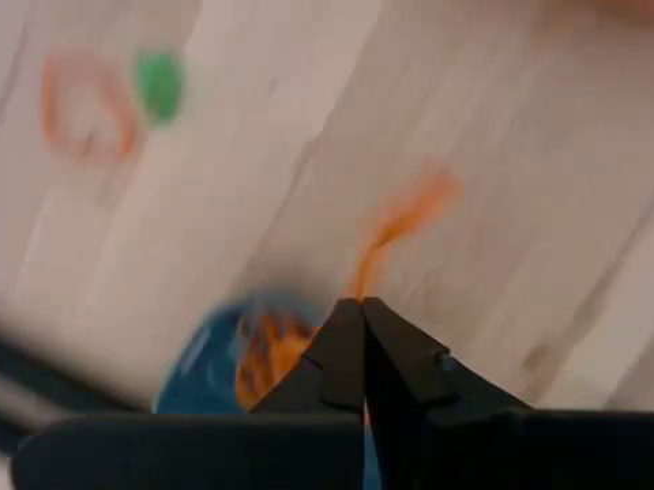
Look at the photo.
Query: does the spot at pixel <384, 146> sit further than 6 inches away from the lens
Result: Yes.
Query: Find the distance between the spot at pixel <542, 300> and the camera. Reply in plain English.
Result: In camera coordinates, the spot at pixel <542, 300> has a depth of 10.6 inches.
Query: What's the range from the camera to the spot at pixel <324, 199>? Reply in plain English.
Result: The spot at pixel <324, 199> sits 10.4 inches from the camera.
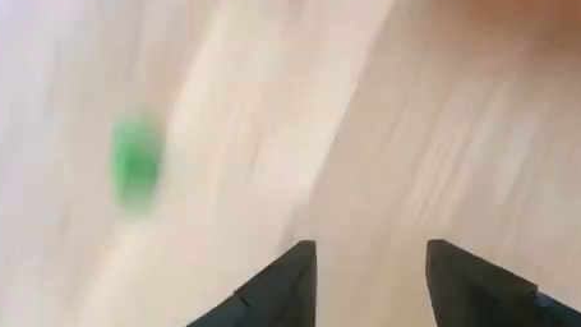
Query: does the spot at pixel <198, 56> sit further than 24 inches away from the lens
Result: No.
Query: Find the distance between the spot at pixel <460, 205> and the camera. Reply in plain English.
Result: In camera coordinates, the spot at pixel <460, 205> has a depth of 7.9 inches.
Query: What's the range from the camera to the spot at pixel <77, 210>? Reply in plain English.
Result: The spot at pixel <77, 210> sits 9.8 inches from the camera.
